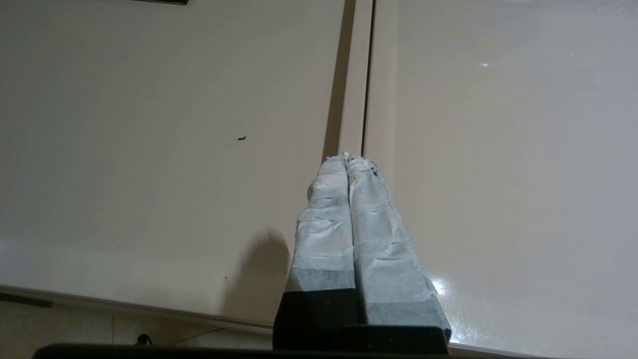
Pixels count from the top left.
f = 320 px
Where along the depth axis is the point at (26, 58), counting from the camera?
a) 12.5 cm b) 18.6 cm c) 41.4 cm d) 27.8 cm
d

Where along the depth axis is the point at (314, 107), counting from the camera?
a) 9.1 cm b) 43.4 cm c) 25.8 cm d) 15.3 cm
c

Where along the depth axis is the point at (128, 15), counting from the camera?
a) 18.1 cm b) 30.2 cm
b

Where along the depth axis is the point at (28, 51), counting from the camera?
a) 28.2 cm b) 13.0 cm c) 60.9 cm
a

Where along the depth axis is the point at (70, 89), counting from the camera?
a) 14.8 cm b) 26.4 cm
b

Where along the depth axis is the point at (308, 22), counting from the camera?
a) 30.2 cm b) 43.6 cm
a

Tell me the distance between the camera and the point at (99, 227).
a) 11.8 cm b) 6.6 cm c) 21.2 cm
c

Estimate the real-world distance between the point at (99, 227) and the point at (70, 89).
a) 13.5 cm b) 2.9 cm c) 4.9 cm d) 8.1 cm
a

